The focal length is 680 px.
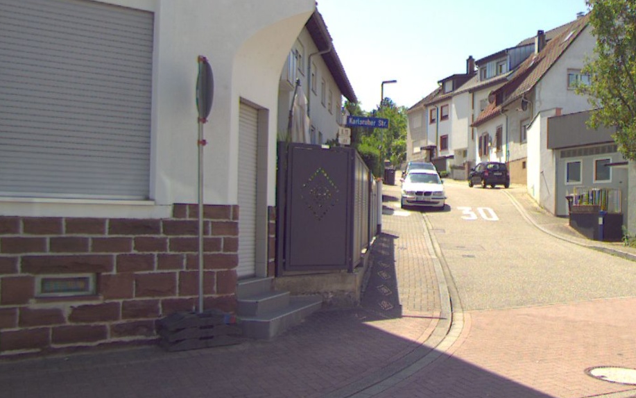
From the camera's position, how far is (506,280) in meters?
11.9

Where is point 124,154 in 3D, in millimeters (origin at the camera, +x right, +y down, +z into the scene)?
(-2071, -463, 7790)

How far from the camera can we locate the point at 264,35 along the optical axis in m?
8.77

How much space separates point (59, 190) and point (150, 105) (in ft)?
4.12

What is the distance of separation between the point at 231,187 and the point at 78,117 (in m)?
1.93

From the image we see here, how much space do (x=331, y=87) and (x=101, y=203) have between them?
1285 inches

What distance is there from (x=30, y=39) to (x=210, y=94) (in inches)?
72.6

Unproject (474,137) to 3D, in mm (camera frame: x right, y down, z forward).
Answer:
(11822, -4461, 50540)

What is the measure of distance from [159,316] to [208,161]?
173 cm

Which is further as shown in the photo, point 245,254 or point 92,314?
point 245,254

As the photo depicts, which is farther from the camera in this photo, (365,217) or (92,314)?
(365,217)

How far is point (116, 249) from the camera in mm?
7496

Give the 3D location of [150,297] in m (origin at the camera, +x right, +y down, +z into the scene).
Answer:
(-1.78, 1.03, 7.67)

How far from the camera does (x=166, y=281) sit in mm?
7766

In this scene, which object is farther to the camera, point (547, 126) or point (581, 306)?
point (547, 126)

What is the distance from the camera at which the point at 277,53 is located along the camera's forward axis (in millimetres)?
9243

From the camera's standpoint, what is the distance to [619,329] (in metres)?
8.35

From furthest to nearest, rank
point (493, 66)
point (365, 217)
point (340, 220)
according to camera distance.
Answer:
point (493, 66) > point (365, 217) > point (340, 220)

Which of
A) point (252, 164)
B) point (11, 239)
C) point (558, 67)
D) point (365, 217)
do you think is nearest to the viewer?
point (11, 239)

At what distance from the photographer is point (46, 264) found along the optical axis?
7.18 m

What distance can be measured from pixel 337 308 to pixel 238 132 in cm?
260

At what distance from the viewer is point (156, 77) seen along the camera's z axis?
7.73 meters

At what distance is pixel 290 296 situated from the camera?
377 inches
